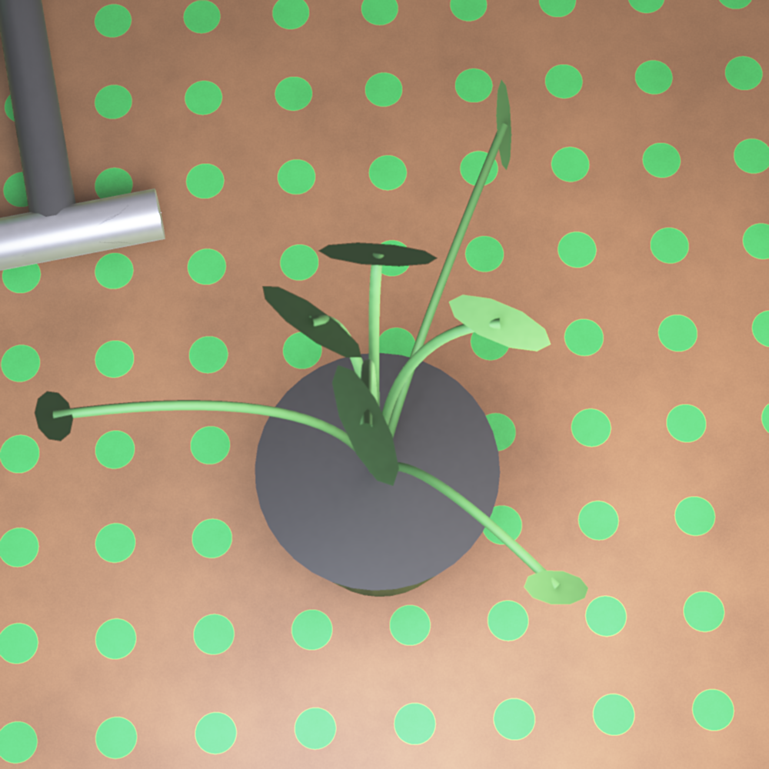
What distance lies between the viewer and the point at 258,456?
0.909 metres

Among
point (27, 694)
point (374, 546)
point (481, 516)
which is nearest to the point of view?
point (481, 516)

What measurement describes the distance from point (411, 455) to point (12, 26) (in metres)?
0.344

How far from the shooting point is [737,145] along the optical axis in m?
1.062

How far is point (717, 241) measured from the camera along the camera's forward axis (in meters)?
1.046

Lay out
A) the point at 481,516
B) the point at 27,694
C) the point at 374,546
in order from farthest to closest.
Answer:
the point at 27,694, the point at 374,546, the point at 481,516

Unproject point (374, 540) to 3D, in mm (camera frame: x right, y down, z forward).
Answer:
(-4, 71, 896)

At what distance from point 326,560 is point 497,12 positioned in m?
0.355

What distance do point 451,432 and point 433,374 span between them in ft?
0.095

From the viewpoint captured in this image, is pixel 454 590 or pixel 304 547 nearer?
pixel 304 547

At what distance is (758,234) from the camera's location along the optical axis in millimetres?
1047

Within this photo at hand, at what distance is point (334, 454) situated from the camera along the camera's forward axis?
908 mm

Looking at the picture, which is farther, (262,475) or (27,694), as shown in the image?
(27,694)

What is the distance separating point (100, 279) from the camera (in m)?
1.043

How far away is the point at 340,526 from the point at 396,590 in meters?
0.048

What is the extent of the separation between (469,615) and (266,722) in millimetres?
114

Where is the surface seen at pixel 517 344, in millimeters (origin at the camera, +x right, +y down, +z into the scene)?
(48, -15, 717)

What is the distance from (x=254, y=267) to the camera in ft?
3.426

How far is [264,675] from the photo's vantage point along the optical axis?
0.980 meters

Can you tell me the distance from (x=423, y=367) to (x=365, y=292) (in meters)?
0.129

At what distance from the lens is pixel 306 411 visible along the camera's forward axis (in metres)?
0.915

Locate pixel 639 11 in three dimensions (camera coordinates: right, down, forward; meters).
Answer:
(0.140, -0.205, 1.086)
